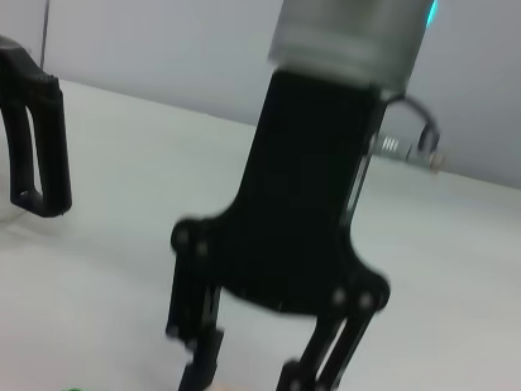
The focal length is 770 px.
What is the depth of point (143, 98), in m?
0.92
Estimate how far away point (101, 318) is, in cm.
43.5
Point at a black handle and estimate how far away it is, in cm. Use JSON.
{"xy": [25, 89], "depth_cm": 46.8}
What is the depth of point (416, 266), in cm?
58.2
